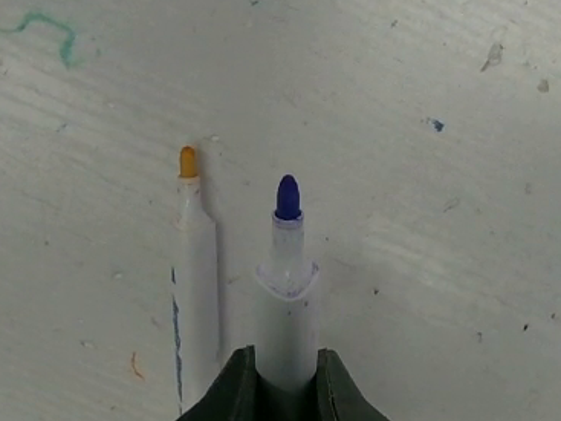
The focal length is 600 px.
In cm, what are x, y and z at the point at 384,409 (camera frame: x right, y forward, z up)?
(3.2, 18.1, -6.2)

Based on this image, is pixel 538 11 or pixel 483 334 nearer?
pixel 538 11

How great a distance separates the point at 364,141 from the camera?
0.511ft

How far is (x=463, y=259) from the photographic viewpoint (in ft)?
0.541

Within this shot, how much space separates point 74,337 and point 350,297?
8.2cm

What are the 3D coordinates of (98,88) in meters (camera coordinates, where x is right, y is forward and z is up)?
(-0.045, 0.153, 0.030)

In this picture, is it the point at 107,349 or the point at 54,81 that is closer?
the point at 54,81

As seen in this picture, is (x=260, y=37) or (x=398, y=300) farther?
(x=398, y=300)

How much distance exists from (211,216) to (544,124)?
89 millimetres

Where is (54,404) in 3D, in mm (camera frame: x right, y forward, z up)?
(-70, 182, -60)

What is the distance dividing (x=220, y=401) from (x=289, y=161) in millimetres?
70

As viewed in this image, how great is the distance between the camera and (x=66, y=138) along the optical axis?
15.7 cm

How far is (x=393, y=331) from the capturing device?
0.566 ft

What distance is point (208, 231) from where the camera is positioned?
16.4cm

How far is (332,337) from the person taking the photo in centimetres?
17.3

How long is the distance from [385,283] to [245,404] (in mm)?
72

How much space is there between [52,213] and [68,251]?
1.1 centimetres

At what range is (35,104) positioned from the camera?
0.154m

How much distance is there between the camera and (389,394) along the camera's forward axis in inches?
7.05

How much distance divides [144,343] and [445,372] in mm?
90

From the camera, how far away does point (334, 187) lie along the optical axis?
0.160m
